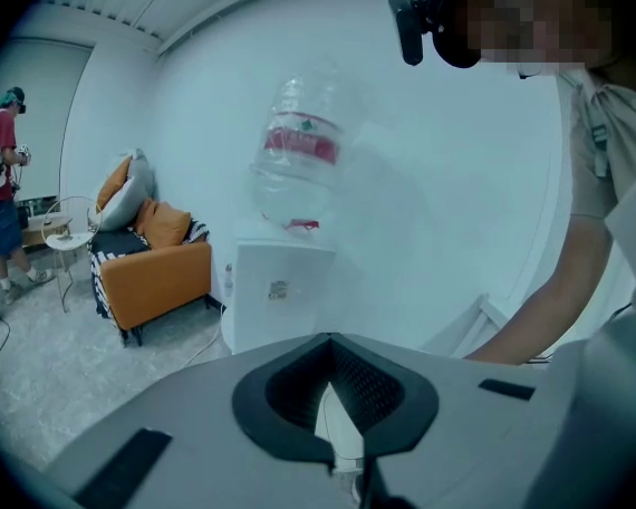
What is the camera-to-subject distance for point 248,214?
0.904 meters

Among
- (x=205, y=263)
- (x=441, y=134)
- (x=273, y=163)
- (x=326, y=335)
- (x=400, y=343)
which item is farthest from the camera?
(x=205, y=263)

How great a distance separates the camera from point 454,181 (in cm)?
53.1

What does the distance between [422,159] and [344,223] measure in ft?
1.423

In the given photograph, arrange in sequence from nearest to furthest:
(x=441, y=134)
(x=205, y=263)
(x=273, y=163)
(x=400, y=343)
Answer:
(x=273, y=163) → (x=441, y=134) → (x=400, y=343) → (x=205, y=263)

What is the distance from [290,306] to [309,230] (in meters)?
0.239

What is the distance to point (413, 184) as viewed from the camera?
0.596 m

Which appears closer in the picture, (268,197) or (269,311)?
(268,197)

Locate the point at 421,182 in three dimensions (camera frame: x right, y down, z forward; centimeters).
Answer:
(41.8, -29.3, 58.3)

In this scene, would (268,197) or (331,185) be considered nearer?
(268,197)

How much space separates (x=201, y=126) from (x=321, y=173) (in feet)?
3.999

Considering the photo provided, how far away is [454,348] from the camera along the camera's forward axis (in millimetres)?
667

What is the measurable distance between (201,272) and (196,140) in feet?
3.194

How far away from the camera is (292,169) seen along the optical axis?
388mm

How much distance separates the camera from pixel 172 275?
855 mm

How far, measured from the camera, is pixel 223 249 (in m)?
1.033

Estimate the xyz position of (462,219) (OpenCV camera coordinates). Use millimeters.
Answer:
(596, -143, 553)

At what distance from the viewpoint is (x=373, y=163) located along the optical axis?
2.069ft

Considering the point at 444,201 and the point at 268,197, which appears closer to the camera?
the point at 268,197

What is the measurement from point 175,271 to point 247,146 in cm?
85.7

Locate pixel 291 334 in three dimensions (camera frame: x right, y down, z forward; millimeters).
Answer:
(-92, 278, 556)

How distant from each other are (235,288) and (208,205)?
2.968 feet

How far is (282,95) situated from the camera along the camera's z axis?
0.349 meters
